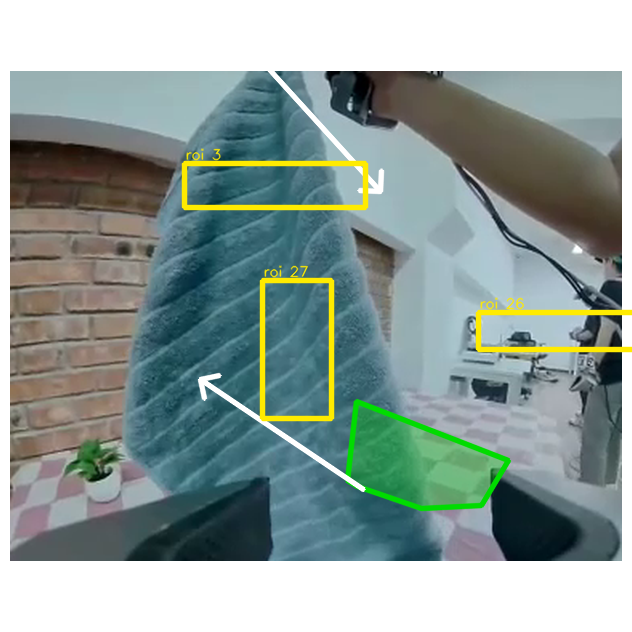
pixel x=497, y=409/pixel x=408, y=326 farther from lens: Pixel x=408, y=326
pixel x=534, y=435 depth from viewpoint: 39.0 centimeters
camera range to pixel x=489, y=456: 35.4 centimeters
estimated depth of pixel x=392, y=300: 128.9 centimeters
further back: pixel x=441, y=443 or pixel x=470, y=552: Pixel x=441, y=443
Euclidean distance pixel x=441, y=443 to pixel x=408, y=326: 83.0 centimeters
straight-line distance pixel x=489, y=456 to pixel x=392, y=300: 101.0 centimeters
